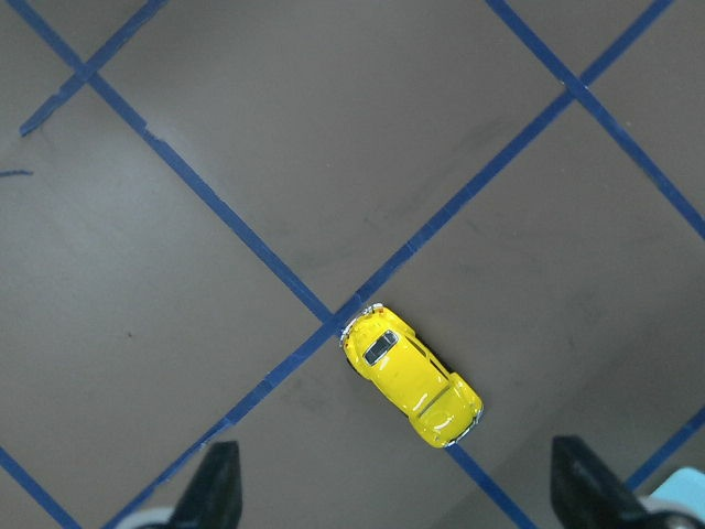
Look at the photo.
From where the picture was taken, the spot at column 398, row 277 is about 14.3 inches away.
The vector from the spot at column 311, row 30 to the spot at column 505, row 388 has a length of 11.2 inches.
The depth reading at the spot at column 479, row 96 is 13.9 inches.
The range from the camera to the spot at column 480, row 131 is 14.0 inches.
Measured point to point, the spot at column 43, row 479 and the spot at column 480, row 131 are 15.8 inches apart.
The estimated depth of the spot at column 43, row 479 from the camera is 14.6 inches.
